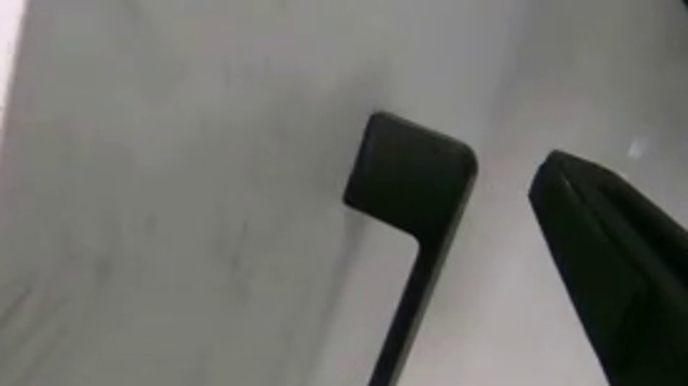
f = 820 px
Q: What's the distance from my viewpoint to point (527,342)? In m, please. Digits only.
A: 0.572
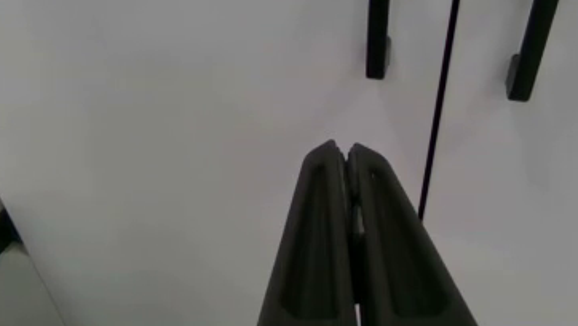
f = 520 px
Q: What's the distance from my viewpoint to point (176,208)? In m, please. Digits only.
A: 0.426
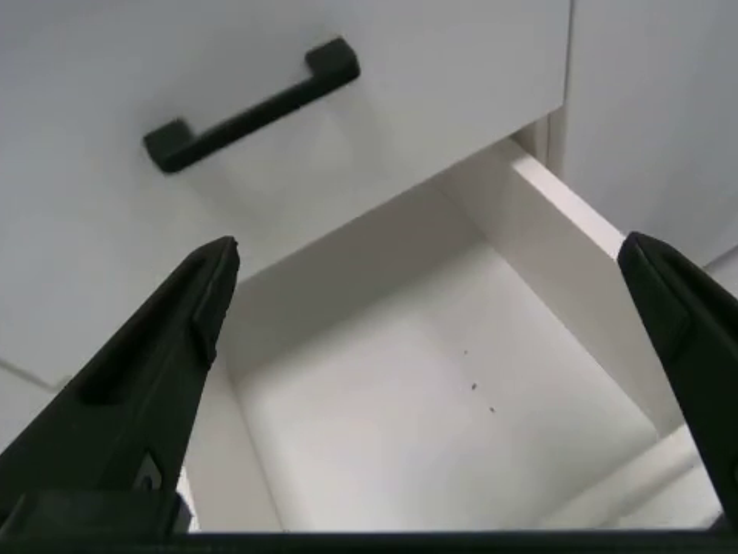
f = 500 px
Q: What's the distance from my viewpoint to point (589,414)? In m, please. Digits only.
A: 0.388
